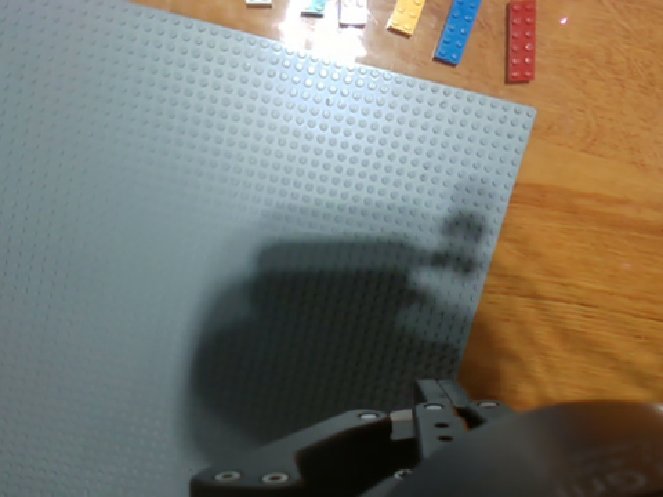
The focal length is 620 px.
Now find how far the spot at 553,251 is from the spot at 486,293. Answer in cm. roughly 5.3 centimetres
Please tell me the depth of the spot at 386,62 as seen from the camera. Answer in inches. Roughly 15.9 inches.
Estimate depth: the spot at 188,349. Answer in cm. Roughly 42.9 centimetres from the viewpoint.
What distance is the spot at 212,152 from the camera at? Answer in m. Its depth is about 0.406 metres.
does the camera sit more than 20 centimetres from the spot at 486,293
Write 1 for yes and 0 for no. 1
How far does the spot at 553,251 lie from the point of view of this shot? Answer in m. It's roughly 0.428 metres from the lens.
